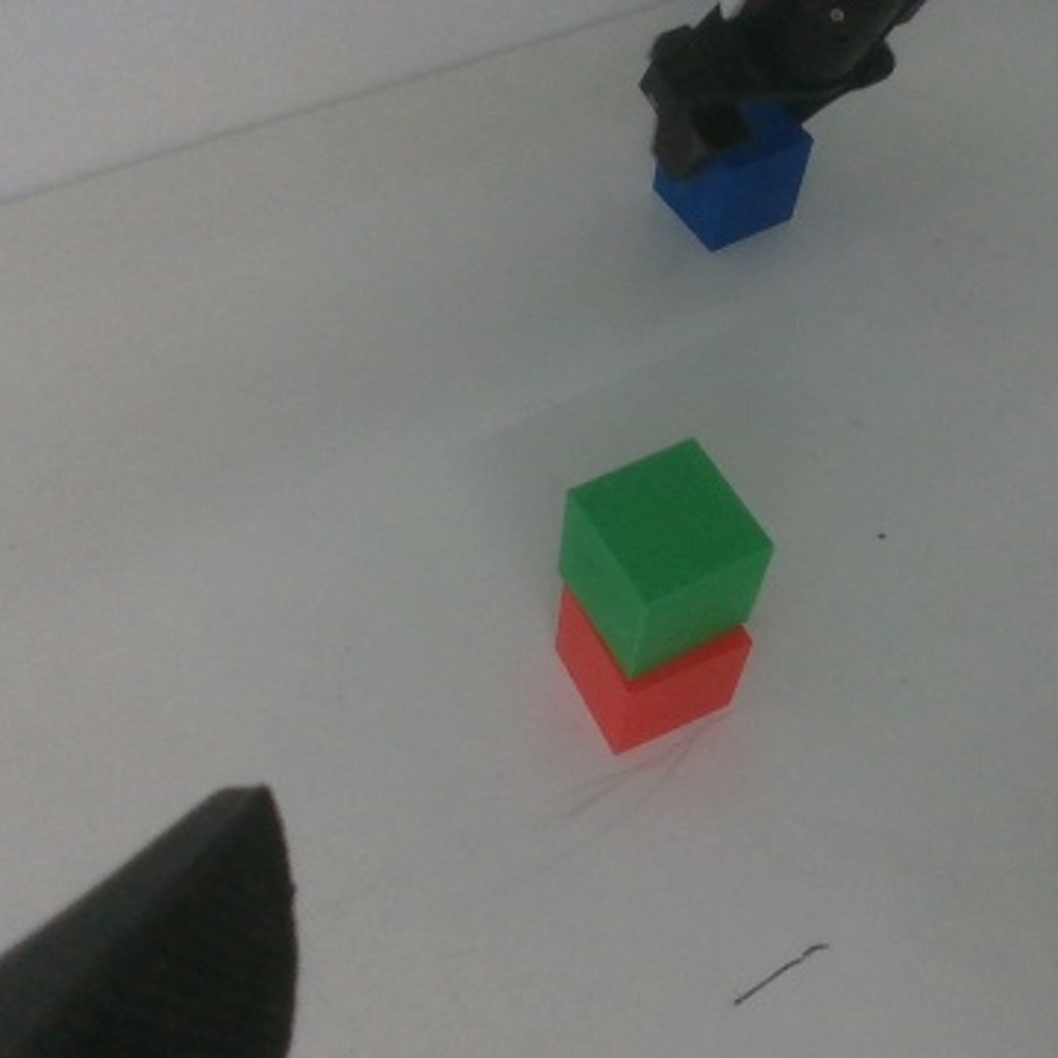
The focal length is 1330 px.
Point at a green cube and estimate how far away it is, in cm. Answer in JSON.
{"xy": [668, 548], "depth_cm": 43.6}
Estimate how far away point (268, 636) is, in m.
0.516
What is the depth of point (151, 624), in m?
0.514
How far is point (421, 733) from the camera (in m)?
0.498
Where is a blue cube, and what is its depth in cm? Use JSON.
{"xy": [733, 201], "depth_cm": 63.1}
